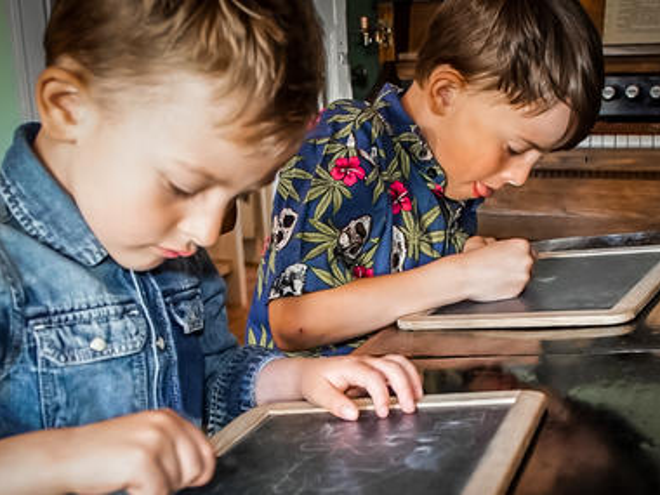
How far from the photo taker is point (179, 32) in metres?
0.80

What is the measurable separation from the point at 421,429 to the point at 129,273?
38 centimetres

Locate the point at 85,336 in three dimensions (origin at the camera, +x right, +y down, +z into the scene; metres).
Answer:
(-0.24, 0.09, 0.97)

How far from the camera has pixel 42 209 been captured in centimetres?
94

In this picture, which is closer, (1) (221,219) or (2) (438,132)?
(1) (221,219)

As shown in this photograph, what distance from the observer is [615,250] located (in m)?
1.48

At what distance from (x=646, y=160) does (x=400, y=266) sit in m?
1.37

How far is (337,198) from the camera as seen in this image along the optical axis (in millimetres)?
1389

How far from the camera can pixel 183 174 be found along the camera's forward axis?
2.73 feet

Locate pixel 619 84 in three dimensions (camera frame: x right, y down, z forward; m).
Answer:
(0.88, -0.50, 2.83)

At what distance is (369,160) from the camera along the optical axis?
1434 mm

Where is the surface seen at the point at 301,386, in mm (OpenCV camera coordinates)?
(-31, 151, 1028)

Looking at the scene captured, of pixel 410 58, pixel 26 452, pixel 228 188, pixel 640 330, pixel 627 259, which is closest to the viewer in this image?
pixel 26 452

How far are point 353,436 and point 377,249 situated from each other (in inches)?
27.6

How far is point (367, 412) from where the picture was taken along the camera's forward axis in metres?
0.88

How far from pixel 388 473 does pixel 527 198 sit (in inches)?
85.6

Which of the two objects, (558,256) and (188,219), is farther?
(558,256)

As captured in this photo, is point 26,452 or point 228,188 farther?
point 228,188

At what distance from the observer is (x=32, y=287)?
0.92 meters

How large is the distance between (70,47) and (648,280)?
807 millimetres

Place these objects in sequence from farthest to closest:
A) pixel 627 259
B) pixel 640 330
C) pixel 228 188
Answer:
pixel 627 259, pixel 640 330, pixel 228 188

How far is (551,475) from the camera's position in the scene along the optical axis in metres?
0.69

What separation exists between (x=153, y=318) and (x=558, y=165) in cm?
189
